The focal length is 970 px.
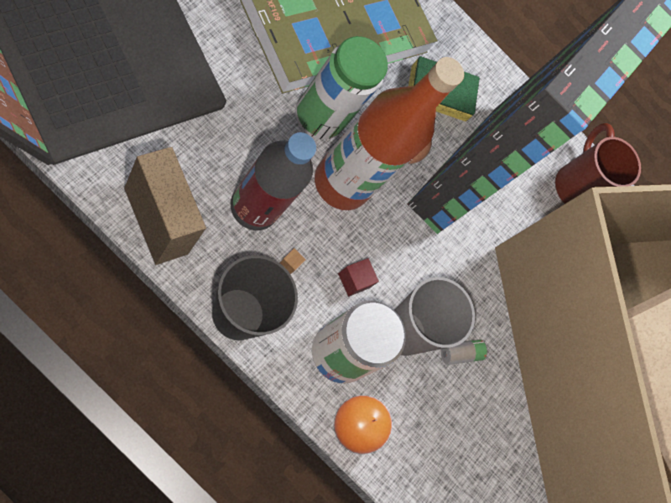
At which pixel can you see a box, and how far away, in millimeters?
(163, 205), 1013 millimeters

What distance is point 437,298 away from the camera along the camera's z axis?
1129 millimetres

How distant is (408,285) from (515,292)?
0.137 meters

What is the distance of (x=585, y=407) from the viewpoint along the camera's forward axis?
109.1 centimetres

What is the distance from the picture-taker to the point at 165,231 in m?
1.014

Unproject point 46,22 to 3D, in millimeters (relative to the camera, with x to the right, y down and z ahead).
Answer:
(-335, -266, 1121)

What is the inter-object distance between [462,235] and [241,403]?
0.722 metres

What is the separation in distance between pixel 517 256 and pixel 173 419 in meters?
0.811

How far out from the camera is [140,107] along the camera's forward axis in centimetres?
113.0

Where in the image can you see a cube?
(358, 277)

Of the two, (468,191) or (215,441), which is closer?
(468,191)

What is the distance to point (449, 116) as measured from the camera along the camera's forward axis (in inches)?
50.69

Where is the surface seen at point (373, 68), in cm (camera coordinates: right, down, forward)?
(4.3, -20.6, 108.6)

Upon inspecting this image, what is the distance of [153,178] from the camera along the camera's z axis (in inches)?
40.05

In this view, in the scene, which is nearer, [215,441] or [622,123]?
[215,441]

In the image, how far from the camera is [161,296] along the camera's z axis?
110.4 centimetres

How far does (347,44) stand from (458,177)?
7.77 inches

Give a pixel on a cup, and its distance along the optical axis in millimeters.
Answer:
[435, 316], 1153 millimeters

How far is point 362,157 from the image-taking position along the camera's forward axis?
1067 mm

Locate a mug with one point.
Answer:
(610, 163)

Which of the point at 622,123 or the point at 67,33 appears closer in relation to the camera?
the point at 67,33
